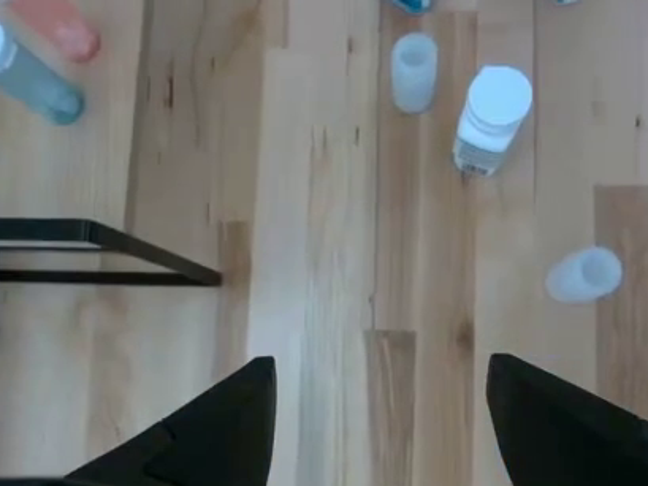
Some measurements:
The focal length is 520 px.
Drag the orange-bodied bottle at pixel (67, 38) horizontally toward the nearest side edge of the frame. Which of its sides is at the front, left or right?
left
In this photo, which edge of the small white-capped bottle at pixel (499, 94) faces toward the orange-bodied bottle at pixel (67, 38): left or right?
left
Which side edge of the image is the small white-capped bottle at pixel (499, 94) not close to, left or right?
left
